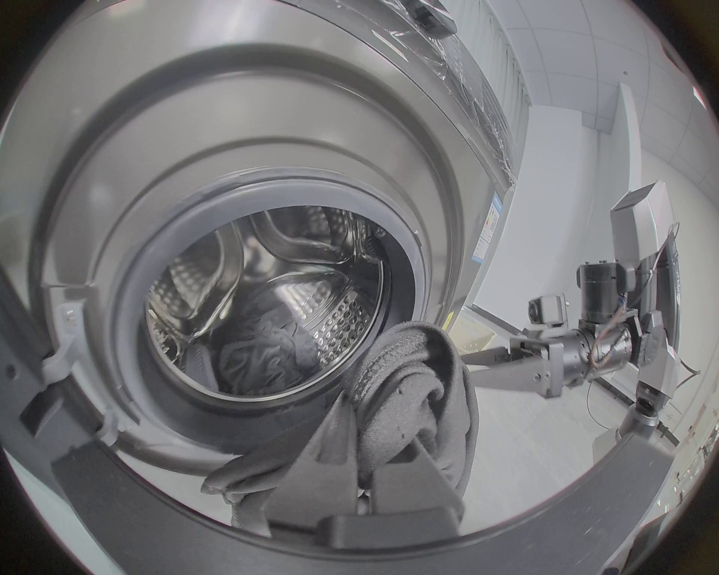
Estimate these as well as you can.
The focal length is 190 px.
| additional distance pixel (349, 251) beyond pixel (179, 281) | 20.5 cm. |
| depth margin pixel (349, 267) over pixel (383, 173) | 38.1 cm. |
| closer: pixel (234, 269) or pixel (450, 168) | Pixel (450, 168). |
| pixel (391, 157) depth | 13.1 cm. |
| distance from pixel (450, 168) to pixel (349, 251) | 36.5 cm. |
